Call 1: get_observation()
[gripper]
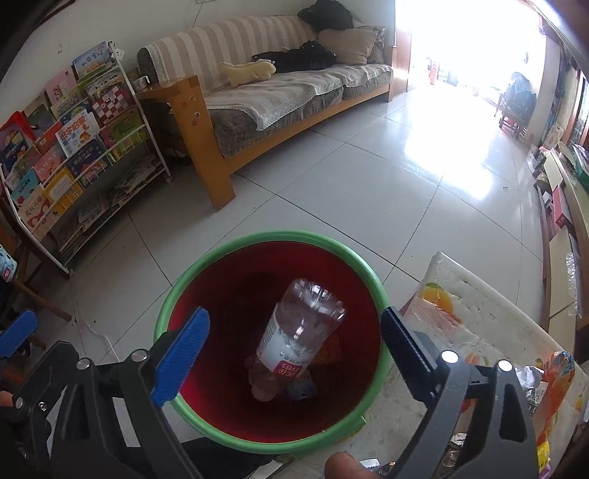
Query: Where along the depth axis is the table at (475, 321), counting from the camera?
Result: 20.8 cm.
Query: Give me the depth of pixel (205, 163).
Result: 79.2 cm.
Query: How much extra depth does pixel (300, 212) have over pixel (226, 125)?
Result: 20.3 cm.
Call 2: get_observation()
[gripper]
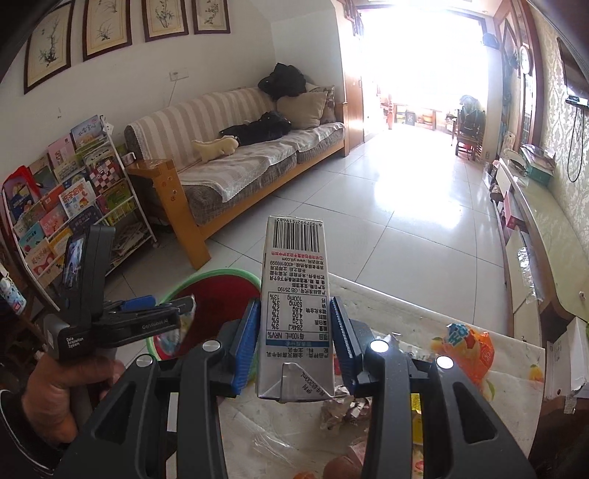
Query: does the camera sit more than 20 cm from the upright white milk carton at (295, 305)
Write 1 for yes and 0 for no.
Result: 0
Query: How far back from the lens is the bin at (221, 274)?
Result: 44.9 cm.
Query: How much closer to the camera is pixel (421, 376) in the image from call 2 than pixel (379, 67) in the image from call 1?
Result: 119.9 cm.
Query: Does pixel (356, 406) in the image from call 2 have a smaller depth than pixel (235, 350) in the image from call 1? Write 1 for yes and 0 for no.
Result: 1
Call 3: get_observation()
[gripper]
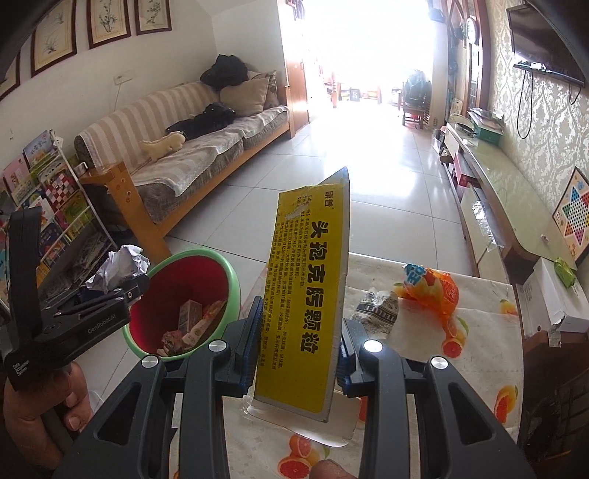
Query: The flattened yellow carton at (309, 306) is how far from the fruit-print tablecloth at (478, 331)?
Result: 38.6 cm.
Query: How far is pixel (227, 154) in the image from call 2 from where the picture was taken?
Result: 140.5 cm.
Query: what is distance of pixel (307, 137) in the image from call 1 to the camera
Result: 129.0 cm.
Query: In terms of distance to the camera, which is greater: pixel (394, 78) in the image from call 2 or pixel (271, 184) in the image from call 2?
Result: Pixel (394, 78) in the image from call 2.
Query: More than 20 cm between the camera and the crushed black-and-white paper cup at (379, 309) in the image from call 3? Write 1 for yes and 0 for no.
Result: 1
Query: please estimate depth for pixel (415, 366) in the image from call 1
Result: 7.0 cm.
